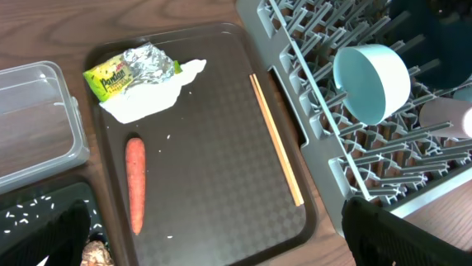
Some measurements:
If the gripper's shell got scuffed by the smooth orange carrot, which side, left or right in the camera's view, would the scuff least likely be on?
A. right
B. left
A

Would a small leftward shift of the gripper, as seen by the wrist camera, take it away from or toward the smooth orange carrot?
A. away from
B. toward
B

